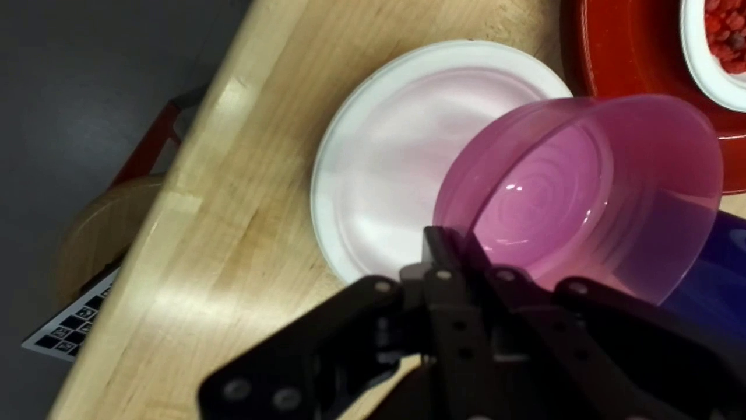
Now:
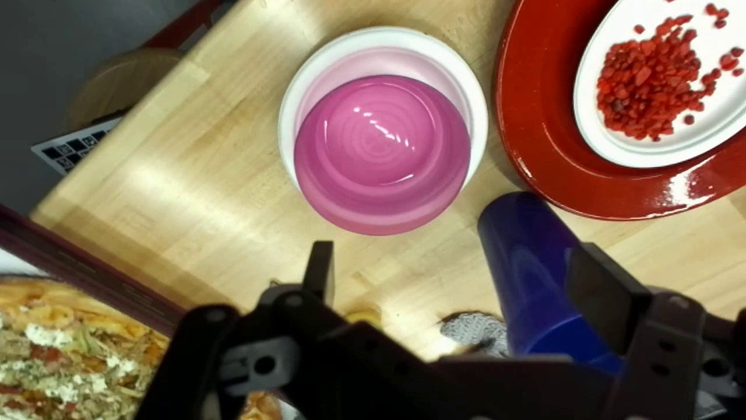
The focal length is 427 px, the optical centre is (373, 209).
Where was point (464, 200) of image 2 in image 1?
hidden
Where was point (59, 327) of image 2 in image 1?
out of view
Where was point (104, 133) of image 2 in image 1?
[100, 299]
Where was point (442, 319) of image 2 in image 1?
hidden
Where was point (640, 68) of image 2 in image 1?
out of view
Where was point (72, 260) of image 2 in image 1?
out of view
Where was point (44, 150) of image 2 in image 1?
[38, 342]
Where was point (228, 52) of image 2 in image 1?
[217, 161]
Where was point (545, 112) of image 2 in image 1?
[649, 83]
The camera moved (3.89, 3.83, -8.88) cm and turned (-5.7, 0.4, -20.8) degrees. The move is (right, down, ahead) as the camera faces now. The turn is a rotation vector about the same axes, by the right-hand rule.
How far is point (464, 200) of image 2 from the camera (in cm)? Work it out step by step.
Same point in image 1: hidden, so can't triangulate
Depth by eye ≈ 37.0 cm
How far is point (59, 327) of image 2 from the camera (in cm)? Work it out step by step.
Same point in image 1: out of view, so can't triangulate
Depth by eye ≈ 41.1 cm
